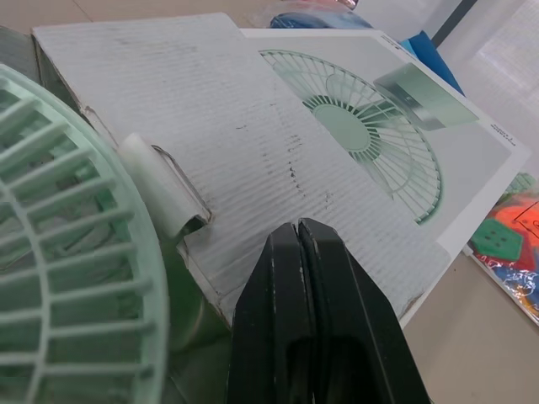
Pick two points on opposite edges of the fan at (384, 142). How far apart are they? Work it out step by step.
Physical size ≈ 10.8 cm
Edge pixels: (298, 53), (440, 199)
Size in pixels = √((440 - 298)² + (199 - 53)²) = 204 px
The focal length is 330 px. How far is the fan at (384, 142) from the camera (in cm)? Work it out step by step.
Depth = focal length × physical size / size in pixels = 330 × 10.8 / 204 = 17.5 cm
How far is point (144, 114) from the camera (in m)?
0.112
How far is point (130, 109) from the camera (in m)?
0.110
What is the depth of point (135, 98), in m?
0.114
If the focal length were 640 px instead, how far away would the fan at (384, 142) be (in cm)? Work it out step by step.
Depth = focal length × physical size / size in pixels = 640 × 10.8 / 204 = 33.9 cm
